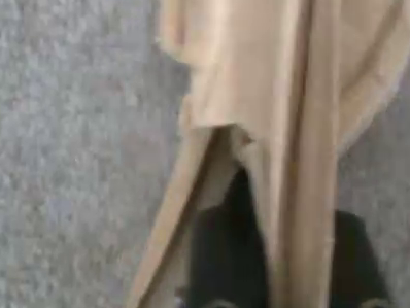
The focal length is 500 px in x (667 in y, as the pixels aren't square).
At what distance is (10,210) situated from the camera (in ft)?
0.478

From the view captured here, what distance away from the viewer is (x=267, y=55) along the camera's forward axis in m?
0.118

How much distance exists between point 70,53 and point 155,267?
55 millimetres

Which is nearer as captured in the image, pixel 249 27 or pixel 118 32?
pixel 249 27

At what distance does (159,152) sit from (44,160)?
0.108 ft

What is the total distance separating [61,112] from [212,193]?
5.0 centimetres

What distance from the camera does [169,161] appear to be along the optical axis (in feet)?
0.483

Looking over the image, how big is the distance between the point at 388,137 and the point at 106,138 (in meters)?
0.083

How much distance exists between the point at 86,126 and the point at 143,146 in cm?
1.7

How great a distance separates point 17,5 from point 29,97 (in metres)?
0.021

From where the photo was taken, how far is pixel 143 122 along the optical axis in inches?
5.86

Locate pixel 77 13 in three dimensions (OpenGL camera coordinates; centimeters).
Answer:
(-3.7, 3.1, -15.3)

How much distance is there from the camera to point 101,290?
143mm

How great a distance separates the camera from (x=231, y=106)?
0.394ft

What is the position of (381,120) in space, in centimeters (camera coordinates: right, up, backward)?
(5.2, 0.7, -14.7)

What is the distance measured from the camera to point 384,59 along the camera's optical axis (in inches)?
5.11

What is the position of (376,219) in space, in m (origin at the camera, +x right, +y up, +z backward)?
(0.050, -0.015, -0.144)

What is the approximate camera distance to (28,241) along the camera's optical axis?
145 mm

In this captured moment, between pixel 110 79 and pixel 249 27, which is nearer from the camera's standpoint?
pixel 249 27

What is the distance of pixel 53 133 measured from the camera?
14.9 cm

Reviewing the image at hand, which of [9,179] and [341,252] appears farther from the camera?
[9,179]
